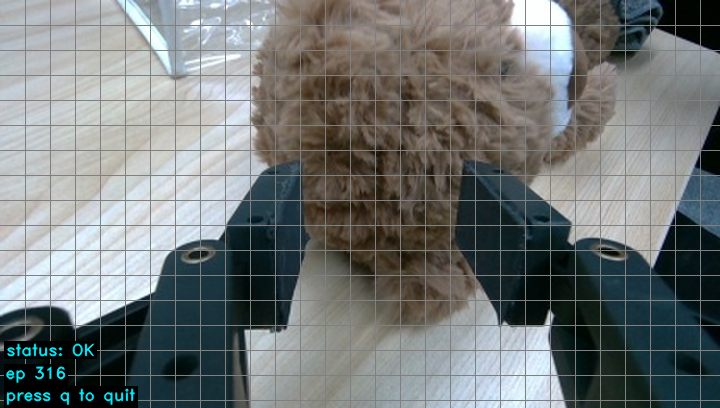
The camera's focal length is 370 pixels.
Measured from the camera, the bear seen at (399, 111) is 0.117 m away.
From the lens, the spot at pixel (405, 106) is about 0.117 m away.
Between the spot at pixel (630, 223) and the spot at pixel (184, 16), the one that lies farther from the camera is the spot at pixel (184, 16).
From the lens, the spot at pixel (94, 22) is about 0.286 m away.
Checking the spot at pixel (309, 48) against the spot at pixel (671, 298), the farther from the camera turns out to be the spot at pixel (309, 48).
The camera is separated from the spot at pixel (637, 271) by 0.067 m.
